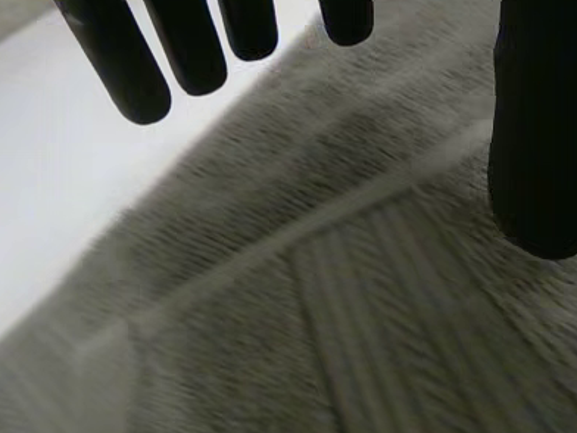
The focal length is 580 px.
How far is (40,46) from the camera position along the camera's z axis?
0.501m

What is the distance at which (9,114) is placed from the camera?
40.6 cm

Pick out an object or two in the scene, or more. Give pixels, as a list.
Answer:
- towel [448,373]

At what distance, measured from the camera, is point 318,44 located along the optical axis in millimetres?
238

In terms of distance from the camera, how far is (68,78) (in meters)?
0.405

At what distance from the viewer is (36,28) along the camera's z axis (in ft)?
1.830

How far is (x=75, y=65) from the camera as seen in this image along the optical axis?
0.420m
